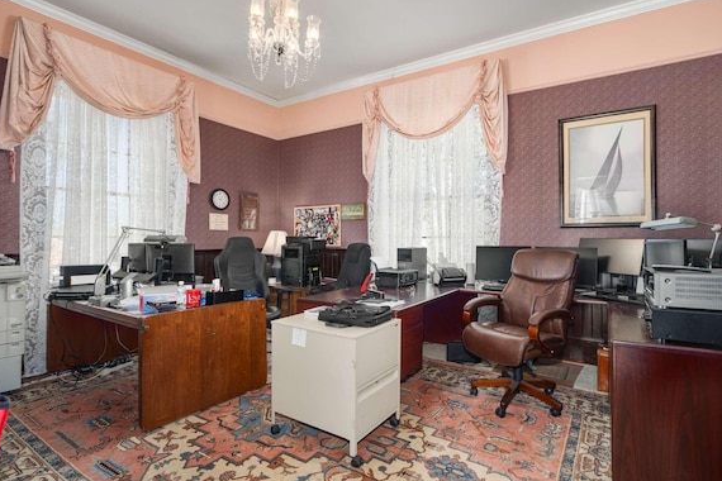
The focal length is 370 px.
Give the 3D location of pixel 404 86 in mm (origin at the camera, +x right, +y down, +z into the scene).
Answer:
(547, -1889, 4601)

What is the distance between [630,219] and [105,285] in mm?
4618

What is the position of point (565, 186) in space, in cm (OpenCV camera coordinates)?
(206, -54, 367)

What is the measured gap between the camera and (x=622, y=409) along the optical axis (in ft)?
5.46

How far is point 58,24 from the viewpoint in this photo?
3694 millimetres

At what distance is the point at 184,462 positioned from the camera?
2.03 meters

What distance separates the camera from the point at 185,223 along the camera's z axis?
468 cm

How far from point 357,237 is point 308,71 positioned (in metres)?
2.23

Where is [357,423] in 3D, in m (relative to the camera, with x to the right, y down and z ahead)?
(-0.01, 0.97, 1.98)

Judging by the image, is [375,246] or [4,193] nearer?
[4,193]

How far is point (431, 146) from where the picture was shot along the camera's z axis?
14.7ft

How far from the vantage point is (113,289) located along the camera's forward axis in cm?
319

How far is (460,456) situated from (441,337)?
2.14 m

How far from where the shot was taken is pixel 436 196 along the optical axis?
4.43 m

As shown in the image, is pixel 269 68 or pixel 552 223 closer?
pixel 552 223

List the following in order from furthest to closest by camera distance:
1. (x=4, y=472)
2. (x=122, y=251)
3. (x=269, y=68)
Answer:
(x=269, y=68)
(x=122, y=251)
(x=4, y=472)

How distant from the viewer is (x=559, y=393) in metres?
2.85

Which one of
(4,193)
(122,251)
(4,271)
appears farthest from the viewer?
(122,251)

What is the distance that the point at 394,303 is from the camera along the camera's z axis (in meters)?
2.82

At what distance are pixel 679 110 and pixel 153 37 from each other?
518cm

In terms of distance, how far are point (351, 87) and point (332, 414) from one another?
14.3 feet

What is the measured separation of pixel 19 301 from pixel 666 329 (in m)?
4.24
